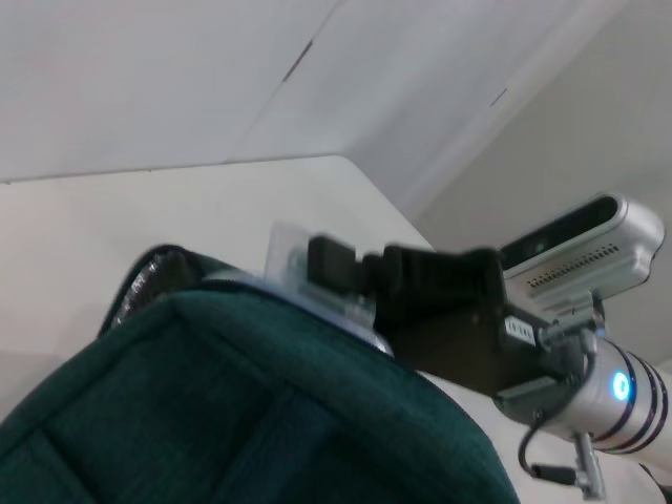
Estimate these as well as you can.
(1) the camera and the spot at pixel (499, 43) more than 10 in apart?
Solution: yes
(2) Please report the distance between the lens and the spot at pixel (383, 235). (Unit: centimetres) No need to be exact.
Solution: around 76 cm
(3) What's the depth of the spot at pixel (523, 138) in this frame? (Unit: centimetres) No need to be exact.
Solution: around 154 cm
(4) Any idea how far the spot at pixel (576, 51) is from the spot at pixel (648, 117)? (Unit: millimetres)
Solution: around 211 mm
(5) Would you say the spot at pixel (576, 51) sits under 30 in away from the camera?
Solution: no
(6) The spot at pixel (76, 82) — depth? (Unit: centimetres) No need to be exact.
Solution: around 39 cm
